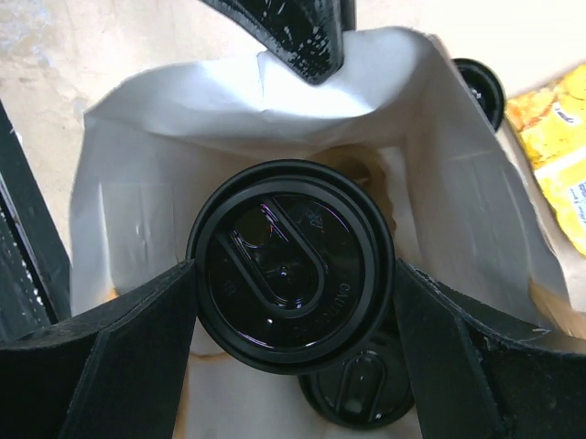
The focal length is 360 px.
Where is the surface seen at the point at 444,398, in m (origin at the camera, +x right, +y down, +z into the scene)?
(0.039, 0.047, 0.096)

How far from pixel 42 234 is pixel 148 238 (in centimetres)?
30.8

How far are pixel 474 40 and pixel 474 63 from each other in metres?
0.045

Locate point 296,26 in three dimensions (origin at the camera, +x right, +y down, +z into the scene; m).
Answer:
(-0.001, -0.052, 0.093)

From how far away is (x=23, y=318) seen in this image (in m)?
0.364

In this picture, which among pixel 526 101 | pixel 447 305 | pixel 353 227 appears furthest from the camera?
pixel 526 101

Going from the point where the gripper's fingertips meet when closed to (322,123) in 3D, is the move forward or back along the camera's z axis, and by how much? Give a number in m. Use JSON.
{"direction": "back", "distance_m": 0.029}

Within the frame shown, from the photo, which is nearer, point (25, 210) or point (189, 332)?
point (189, 332)

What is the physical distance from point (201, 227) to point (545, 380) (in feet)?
0.373

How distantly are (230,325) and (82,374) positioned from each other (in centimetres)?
7.5

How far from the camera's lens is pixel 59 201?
365mm

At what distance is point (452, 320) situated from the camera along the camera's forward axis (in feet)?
0.296

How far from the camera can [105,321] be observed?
84mm

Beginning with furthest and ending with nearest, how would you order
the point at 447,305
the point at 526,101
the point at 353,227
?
the point at 526,101 → the point at 353,227 → the point at 447,305

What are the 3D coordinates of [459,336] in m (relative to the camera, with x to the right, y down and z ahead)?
(0.039, 0.027, 0.087)

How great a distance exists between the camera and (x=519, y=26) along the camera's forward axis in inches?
14.28

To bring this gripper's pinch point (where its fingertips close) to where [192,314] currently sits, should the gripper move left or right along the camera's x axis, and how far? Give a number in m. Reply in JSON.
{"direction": "left", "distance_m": 0.039}

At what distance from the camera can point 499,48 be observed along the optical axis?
14.31 inches

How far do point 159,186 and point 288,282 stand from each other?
62 millimetres

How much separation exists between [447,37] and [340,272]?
0.338 metres

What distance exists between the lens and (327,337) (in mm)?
136

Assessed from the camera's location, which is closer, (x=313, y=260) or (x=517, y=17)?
(x=313, y=260)

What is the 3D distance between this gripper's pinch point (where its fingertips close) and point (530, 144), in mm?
317

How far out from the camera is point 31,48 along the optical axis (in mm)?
358

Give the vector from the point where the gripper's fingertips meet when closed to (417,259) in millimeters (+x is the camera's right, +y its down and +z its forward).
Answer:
(95, 10, 140)

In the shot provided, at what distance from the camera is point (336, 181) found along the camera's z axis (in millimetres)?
132

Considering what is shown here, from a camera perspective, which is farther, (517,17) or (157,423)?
(517,17)
